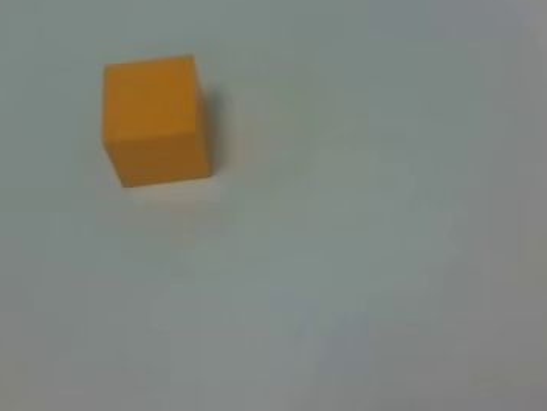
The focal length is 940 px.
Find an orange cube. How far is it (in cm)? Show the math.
Location: (157, 121)
Endpoints: (147, 61), (161, 183)
Apparent size = √((161 − 147)² + (183 − 61)²) = 123 px
Real size ≈ 4.6 cm
Depth = focal length × real size / apparent size = 940 × 4.6 / 123 = 35.2 cm
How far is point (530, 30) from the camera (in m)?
0.38
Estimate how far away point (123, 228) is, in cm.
34.8
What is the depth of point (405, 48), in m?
0.38
